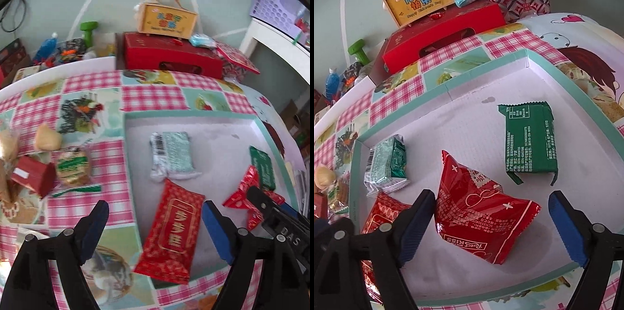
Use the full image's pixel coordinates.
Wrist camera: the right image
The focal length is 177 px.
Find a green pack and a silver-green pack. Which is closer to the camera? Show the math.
Green pack: pixel (530, 139), depth ≈ 14.0 cm
Silver-green pack: pixel (387, 165), depth ≈ 17.1 cm
Depths: 14.0 < 17.1
Closer: green pack
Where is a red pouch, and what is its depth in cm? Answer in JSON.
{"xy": [484, 217], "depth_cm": 9.5}
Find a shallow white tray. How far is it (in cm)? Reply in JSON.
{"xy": [592, 147], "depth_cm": 14.8}
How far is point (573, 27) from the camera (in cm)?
26.2
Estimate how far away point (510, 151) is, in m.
0.139
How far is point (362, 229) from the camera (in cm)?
15.0
